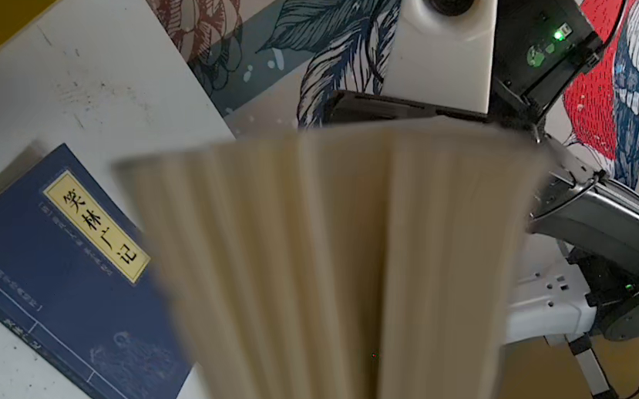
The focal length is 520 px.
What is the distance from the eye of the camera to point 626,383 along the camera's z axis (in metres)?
0.815

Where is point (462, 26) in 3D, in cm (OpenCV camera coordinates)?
(5.7, -6.3, 20.2)

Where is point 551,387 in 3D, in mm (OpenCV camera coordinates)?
(464, 349, 970)

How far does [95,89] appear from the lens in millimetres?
540

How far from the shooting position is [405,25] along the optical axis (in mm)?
212

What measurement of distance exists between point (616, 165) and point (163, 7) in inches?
26.73

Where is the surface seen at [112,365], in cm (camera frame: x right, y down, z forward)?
(-14.7, 11.4, 39.1)

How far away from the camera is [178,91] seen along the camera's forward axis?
0.672 meters

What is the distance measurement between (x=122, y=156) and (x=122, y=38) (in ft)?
0.528

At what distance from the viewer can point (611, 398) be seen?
2.565 feet

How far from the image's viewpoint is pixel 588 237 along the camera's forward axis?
1.401 feet

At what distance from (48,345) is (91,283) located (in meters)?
0.057

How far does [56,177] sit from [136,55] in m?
0.247

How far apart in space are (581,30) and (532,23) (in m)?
0.026

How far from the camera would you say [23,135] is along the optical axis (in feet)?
1.438

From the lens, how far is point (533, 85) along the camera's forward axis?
11.10 inches

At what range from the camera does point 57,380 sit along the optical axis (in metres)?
0.363

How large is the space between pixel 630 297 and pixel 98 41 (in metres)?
0.605
